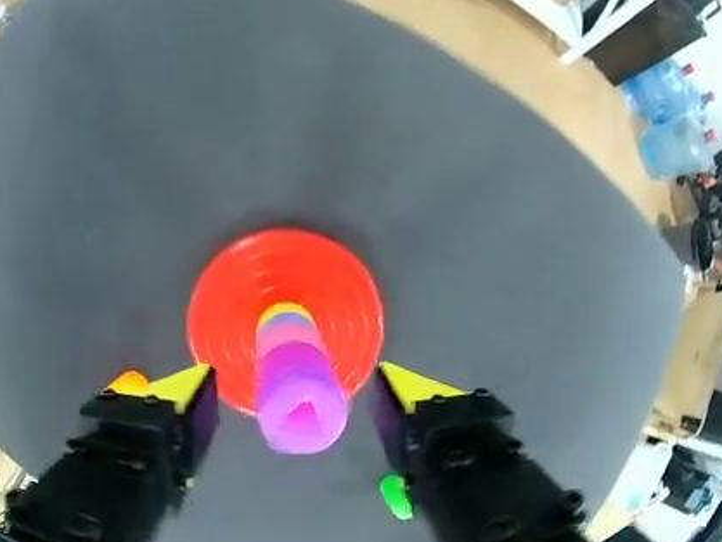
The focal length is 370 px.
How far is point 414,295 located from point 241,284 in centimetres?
15.9

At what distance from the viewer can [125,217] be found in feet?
0.936

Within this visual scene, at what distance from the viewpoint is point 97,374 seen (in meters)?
0.278

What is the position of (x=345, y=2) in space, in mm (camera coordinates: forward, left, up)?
(331, 7, 299)

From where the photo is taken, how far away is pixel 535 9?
1.066 m

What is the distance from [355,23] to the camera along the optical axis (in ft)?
1.092

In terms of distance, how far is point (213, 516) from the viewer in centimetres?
30.4

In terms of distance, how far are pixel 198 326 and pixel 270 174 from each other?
150 mm

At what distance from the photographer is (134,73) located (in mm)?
281

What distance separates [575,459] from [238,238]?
53.0 centimetres

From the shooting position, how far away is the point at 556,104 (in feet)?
3.959

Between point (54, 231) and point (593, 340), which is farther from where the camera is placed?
point (593, 340)

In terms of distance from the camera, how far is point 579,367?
15.72 inches

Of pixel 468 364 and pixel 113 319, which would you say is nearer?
pixel 113 319

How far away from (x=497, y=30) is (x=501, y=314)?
134.4 cm

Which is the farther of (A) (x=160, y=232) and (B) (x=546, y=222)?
(B) (x=546, y=222)

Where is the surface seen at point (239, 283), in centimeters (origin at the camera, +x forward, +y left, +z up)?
(29.0, 9.9, -1.1)
